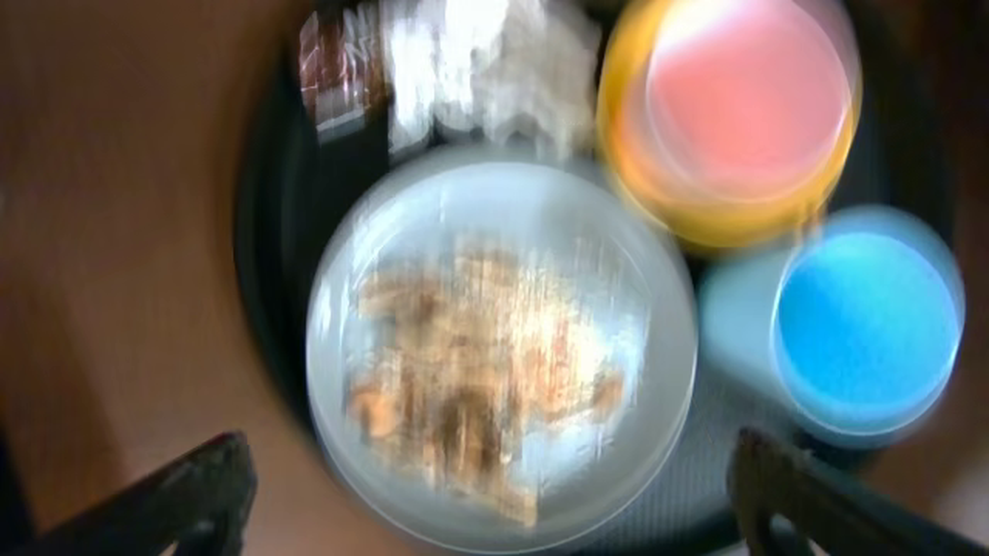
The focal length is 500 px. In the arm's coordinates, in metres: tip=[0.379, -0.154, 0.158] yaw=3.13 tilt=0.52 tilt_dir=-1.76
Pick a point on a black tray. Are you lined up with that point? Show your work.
Black tray: pixel (303, 178)
Spot straight below the gripper: (463, 364)
Error right in the image ≈ -0.081 m
Error up in the image ≈ 0.092 m
Image right, in the arm's axes = (cos(yaw), sin(yaw)) = (cos(3.13), sin(3.13)) = (-1.000, 0.012)
Image up, in the arm's axes = (-sin(yaw), cos(yaw)) = (-0.012, -1.000)
Move = error right × image right + error up × image up = -0.081 × (-1.000, 0.012) + 0.092 × (-0.012, -1.000) = (0.080, -0.093) m
Target = tip + move = (0.379, -0.154) + (0.080, -0.093) = (0.459, -0.247) m
Distance to move = √(0.080² + (-0.093)²) = 0.123 m
Lined up (within 0.02 m)? 0.123 ≥ 0.02, so no
